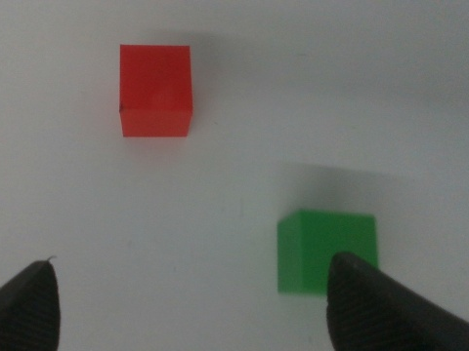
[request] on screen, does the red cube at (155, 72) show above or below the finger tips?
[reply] above
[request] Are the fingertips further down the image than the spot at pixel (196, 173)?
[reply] yes
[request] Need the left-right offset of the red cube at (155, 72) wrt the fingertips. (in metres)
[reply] 0.019 to the left
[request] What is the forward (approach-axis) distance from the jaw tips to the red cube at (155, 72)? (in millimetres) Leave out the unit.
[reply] 199
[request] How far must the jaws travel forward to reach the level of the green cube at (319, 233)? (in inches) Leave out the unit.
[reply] 5.5
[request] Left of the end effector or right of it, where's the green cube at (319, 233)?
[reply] right
